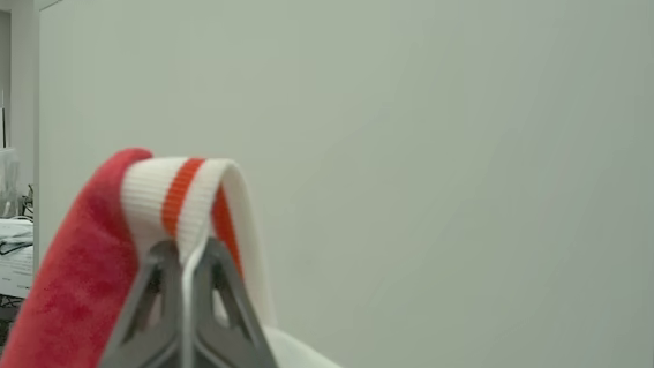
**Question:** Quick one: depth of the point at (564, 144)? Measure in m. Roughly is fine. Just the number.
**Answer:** 0.58

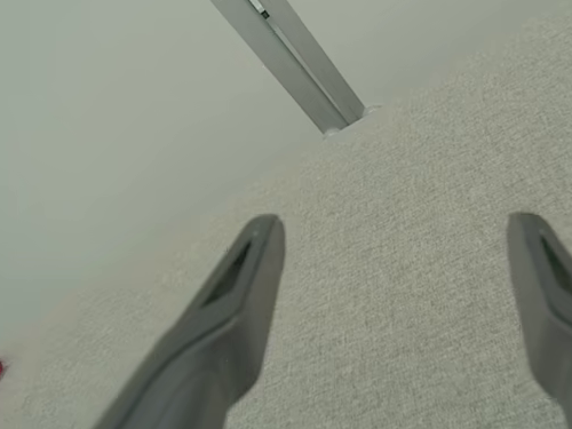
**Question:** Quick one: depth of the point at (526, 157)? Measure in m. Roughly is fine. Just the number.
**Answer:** 0.28

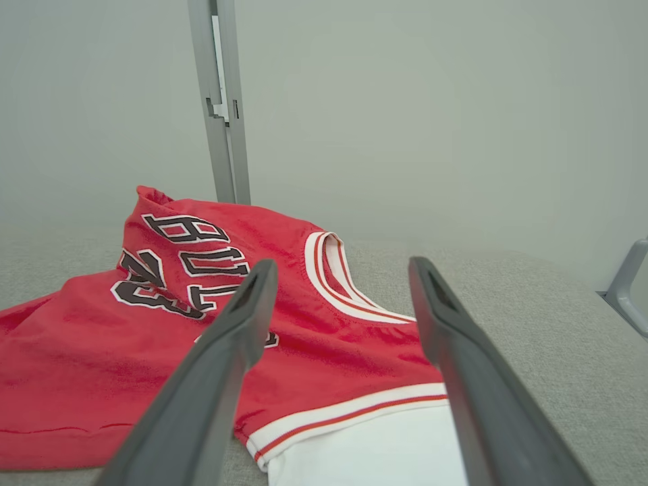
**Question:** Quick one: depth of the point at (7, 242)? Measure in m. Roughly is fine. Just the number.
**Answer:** 0.42

